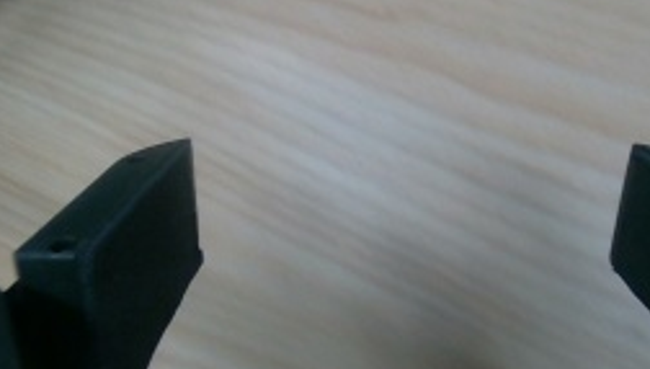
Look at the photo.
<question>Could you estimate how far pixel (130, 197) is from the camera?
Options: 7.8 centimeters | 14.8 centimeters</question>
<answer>7.8 centimeters</answer>
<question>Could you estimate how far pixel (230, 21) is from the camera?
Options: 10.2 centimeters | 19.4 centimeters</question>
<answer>19.4 centimeters</answer>
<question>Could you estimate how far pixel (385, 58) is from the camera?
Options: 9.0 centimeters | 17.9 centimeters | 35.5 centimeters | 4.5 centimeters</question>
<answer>17.9 centimeters</answer>
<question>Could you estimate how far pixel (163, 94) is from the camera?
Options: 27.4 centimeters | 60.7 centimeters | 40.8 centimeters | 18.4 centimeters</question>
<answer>18.4 centimeters</answer>
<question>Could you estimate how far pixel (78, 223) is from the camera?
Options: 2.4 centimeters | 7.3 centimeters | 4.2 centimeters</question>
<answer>7.3 centimeters</answer>
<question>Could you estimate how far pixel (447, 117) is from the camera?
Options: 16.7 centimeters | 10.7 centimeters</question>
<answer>16.7 centimeters</answer>
